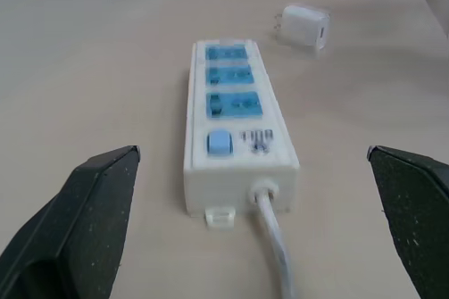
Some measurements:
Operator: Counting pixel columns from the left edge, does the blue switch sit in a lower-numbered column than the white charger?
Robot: Yes.
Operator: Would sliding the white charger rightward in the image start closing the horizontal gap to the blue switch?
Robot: No.
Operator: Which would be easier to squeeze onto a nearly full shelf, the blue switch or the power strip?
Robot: The blue switch.
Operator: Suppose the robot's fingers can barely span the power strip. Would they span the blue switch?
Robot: Yes.
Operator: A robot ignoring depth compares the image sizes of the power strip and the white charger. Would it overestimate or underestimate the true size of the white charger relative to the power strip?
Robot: Underestimate.
